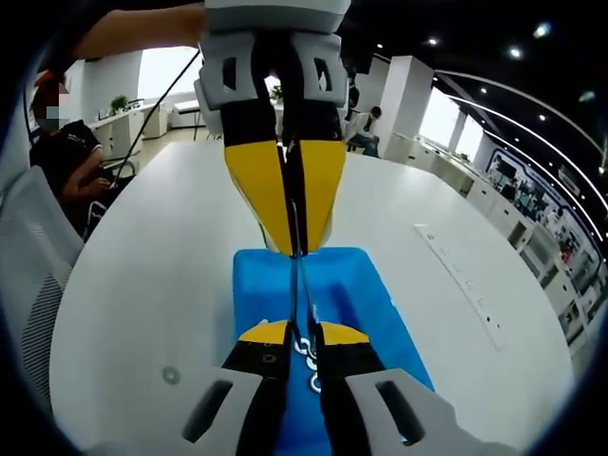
depth from camera for point <438, 160>
Round it. Write numbers in words. two hundred thirty centimetres
Point <157, 98> is how far from point <273, 154>? Round it. Write numbers in words. four hundred eighty-three centimetres
Based on this photo, what's the distance between point <438, 160> and point <388, 195>? Round it. Write numbers in words. two hundred seventy centimetres
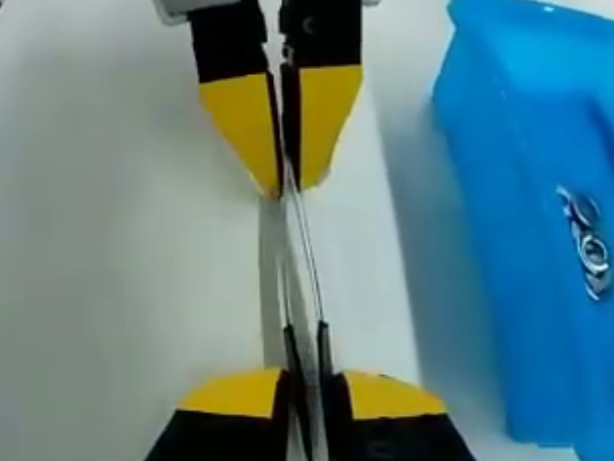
depth from camera for point <154, 1>
Round it. Write numbers in words. ten centimetres
Point <403, 321> is how far from point <480, 339>? Round it. Write numbers in words. three centimetres
Based on this photo, what's the distance between point <307, 391> and point <79, 41>? Round it. Write numbers in words. twenty centimetres
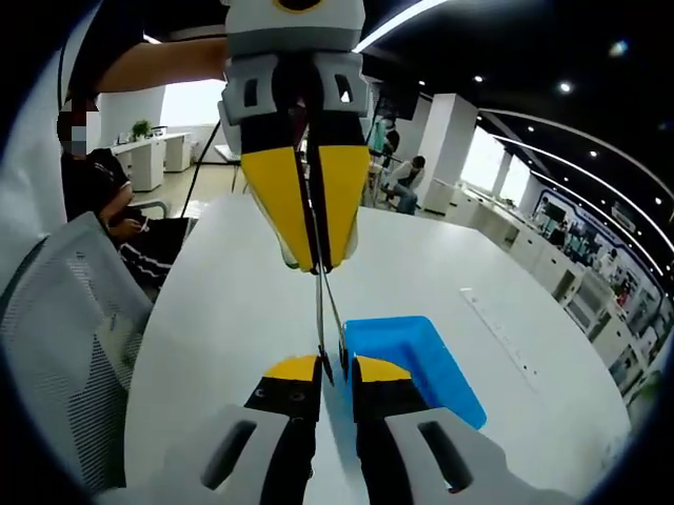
depth from camera for point <483, 282>
Round it. Write numbers in words. fifty-two centimetres
Point <344, 244> is how far from point <250, 176>? Round it. Write numbers in words. four centimetres
Based on this photo, what's the distance between point <452, 177> and point <169, 144>? Round it. Write numbers in words. five hundred twenty-nine centimetres
